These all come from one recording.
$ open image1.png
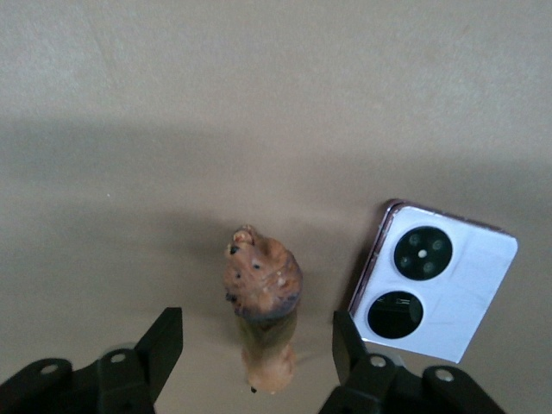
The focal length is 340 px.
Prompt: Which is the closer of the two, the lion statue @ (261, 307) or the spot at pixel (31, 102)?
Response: The lion statue @ (261, 307), I think.

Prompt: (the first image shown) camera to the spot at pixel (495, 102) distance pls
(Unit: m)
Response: It's about 0.174 metres away.

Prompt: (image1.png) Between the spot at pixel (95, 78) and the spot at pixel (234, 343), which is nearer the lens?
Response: The spot at pixel (95, 78) is nearer.

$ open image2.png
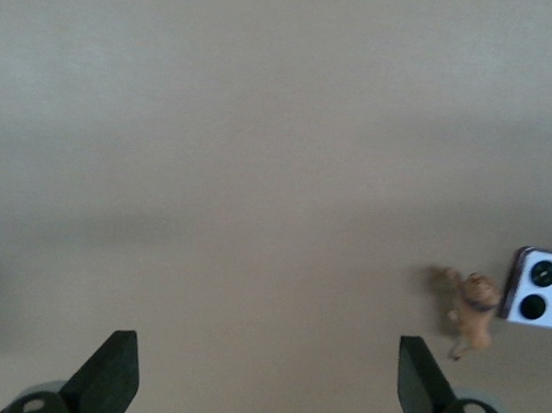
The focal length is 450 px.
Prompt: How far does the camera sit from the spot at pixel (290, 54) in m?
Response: 0.431 metres.

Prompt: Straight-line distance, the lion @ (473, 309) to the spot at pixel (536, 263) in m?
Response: Just about 0.097 metres.

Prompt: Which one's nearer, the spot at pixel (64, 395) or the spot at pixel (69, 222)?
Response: Looks like the spot at pixel (64, 395).

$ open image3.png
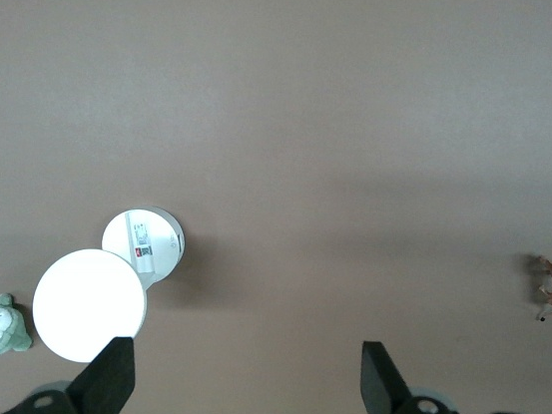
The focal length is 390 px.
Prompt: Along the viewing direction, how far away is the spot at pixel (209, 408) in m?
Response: Depth: 0.668 metres.

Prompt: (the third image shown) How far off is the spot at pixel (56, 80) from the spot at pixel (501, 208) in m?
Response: Somewhere around 0.714 metres.

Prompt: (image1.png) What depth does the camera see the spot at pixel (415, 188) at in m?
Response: The spot at pixel (415, 188) sits about 0.186 metres away.

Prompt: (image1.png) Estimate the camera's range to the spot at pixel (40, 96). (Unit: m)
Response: About 0.173 metres from the camera.

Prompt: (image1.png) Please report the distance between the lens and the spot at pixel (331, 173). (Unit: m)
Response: Depth: 0.184 metres.

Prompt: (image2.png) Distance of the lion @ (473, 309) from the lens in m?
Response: It's roughly 0.431 metres from the lens.

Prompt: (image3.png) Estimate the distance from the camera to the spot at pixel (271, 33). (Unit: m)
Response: Around 0.568 metres.

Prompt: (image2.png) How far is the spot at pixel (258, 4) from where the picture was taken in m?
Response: Roughly 0.420 metres from the viewpoint.

